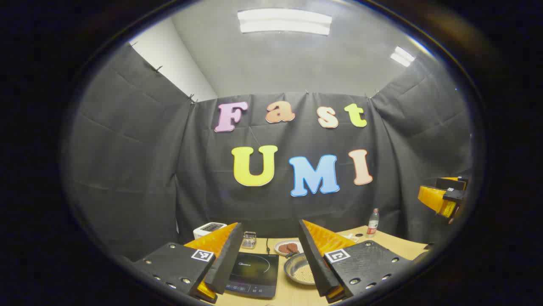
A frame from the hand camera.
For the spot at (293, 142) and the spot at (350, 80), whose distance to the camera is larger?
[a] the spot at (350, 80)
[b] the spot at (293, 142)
[a]
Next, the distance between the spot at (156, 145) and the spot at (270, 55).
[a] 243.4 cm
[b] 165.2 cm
[a]
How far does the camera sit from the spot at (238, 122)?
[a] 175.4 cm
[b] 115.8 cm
[b]
